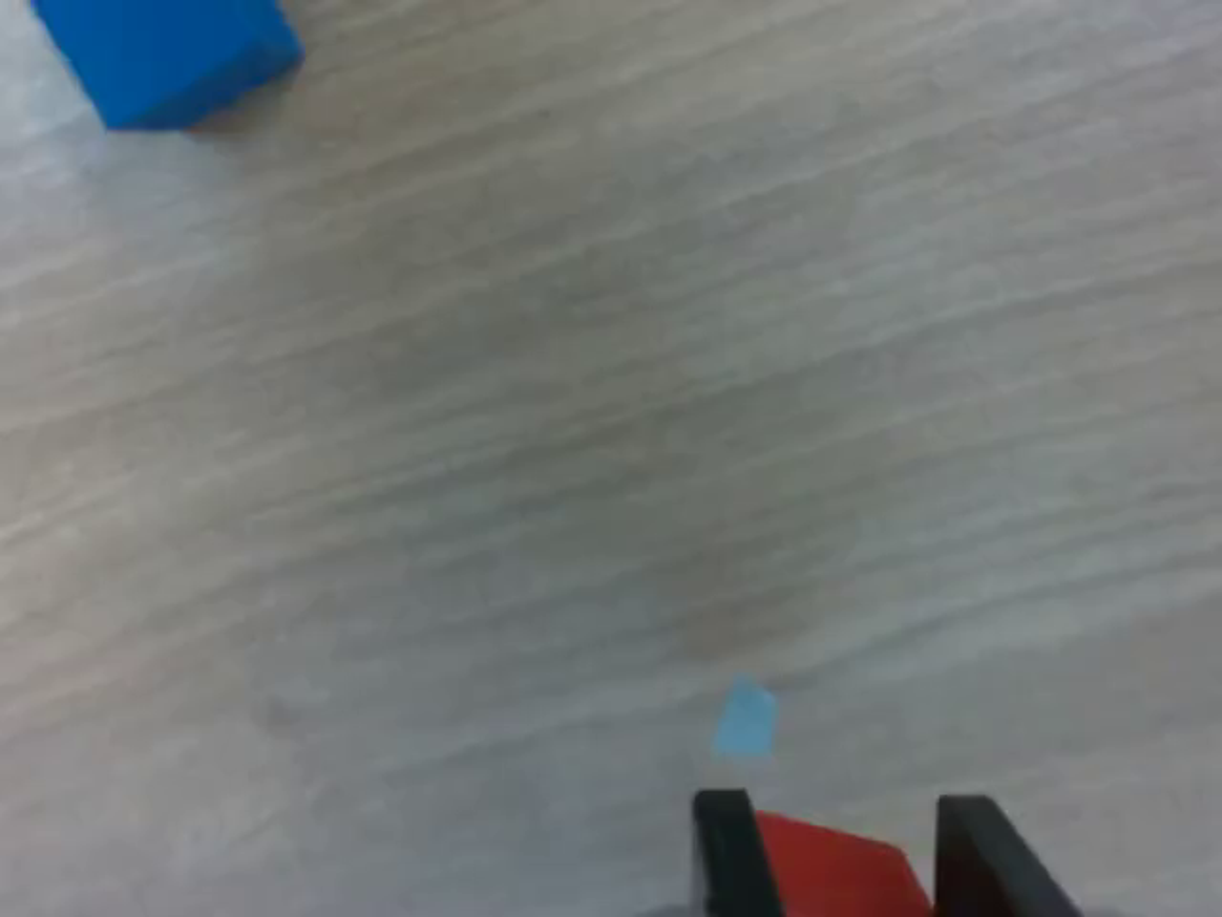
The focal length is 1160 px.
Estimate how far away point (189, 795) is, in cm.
22.5
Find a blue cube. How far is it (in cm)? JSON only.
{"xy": [159, 65], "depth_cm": 16.2}
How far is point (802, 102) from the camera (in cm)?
18.7
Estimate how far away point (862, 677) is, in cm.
21.7
